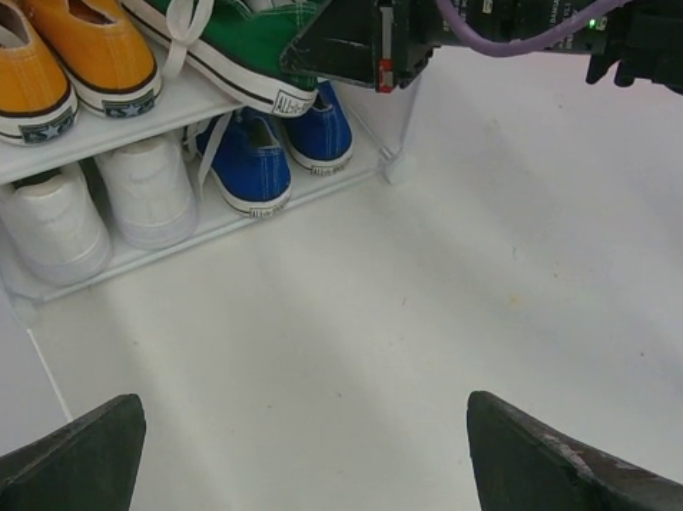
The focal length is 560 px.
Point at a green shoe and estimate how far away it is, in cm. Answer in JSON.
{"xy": [211, 30], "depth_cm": 40.5}
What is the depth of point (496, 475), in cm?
12.1
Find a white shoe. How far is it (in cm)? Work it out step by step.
Pixel: (49, 215)
Endpoints: (14, 245), (96, 210)
Size in pixels = √((96 - 14)² + (245 - 210)²) = 89 px
Real size ≈ 7.2 cm
Distance from the camera = focal length × real size / size in pixels = 560 × 7.2 / 89 = 45.3 cm
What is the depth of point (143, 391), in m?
0.484
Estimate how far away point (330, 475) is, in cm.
46.8
